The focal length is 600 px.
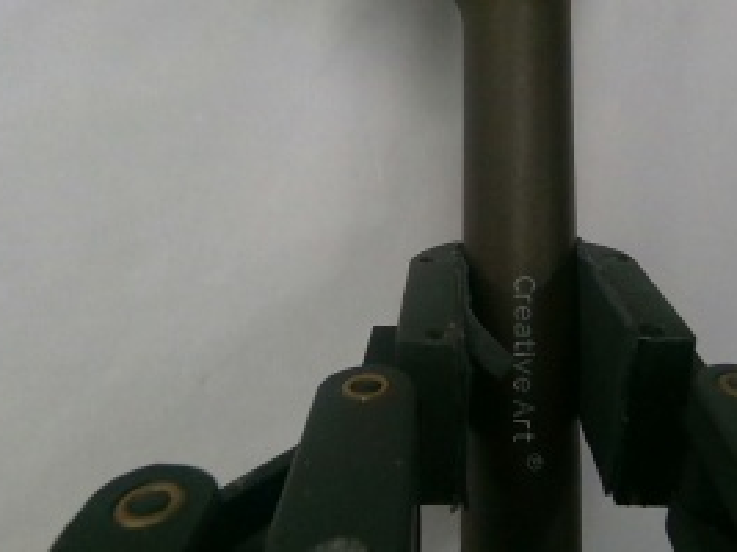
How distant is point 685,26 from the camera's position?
134mm

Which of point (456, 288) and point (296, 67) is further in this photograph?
point (296, 67)

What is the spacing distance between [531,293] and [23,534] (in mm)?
104

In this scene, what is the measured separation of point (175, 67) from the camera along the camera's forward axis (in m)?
0.134

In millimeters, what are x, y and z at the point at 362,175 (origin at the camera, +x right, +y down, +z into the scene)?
(-1, -21, 129)

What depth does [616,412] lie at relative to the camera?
0.235 ft

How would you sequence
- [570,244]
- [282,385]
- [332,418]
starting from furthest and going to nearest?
[282,385]
[570,244]
[332,418]

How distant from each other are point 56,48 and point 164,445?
85 mm

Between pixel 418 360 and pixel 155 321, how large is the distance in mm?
71

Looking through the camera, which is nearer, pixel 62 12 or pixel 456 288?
pixel 456 288

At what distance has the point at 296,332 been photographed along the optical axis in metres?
0.124

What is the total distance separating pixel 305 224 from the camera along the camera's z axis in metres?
0.127

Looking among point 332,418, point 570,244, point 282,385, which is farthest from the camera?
point 282,385

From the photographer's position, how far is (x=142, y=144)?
0.430 feet

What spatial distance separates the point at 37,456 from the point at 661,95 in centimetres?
15.0

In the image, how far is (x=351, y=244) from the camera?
127mm

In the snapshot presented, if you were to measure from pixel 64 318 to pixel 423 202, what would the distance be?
75 millimetres

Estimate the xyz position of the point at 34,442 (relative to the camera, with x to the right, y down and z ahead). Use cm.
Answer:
(-6.2, 3.2, 12.1)

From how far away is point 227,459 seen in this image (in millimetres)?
120

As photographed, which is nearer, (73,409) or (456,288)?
(456,288)

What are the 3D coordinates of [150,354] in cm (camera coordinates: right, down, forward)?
(-4.2, 1.6, 12.4)

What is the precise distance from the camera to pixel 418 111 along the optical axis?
131mm
